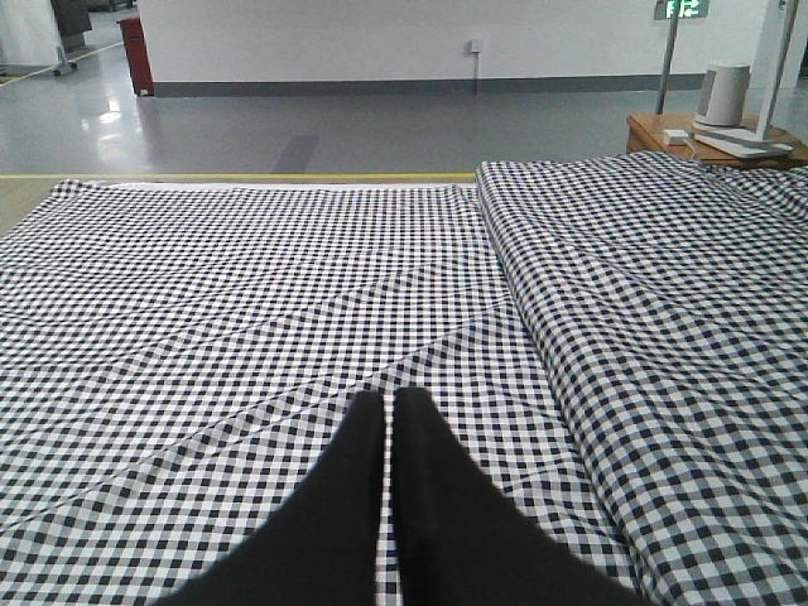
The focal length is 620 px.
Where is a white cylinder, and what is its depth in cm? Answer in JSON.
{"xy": [725, 85], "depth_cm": 180.8}
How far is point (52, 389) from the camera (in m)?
0.86
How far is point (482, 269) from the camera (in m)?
1.12
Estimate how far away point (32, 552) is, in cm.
62.0
